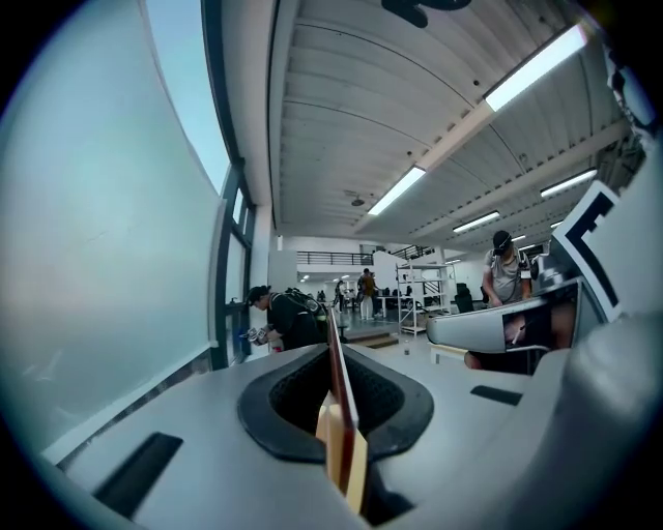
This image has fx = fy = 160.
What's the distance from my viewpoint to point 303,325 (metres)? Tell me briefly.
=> The camera is 1.45 m from point 303,325.
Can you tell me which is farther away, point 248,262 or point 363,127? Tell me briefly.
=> Point 248,262 sits farther back.
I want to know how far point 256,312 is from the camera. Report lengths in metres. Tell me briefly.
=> Around 1.93 m.
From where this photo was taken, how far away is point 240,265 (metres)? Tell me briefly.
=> Maybe 1.88 m.
